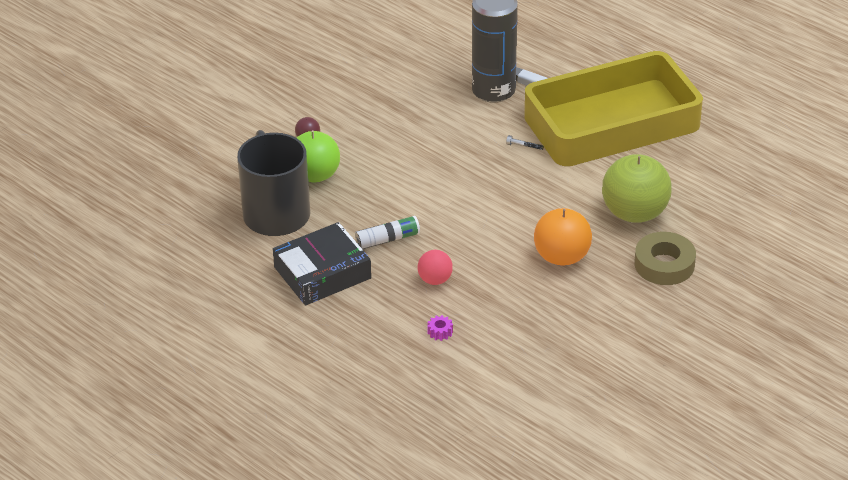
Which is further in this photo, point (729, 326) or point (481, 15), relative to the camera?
point (481, 15)

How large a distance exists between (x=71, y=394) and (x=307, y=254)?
29.8cm

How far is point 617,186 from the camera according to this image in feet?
7.339

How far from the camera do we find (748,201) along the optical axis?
2.303 meters

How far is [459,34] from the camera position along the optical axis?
8.350 ft

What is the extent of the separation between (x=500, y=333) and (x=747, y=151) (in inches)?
16.54

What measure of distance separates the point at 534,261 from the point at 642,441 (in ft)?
0.932

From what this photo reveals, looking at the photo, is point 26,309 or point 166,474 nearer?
point 166,474

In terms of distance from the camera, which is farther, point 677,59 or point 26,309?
point 677,59

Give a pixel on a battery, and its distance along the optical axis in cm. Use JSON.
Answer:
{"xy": [387, 232], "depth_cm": 224.4}

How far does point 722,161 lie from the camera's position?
2355 mm

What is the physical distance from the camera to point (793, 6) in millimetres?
2581

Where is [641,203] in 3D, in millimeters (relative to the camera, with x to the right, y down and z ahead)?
(239, -40, 2232)

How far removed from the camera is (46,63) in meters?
2.511

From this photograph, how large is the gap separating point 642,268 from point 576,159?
200mm

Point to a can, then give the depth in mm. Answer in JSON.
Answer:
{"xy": [494, 49], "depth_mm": 2384}

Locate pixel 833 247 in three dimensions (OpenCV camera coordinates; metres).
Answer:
(0.452, 0.008, 2.244)

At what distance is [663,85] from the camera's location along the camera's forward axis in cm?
245.8

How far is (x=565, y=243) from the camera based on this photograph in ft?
7.177
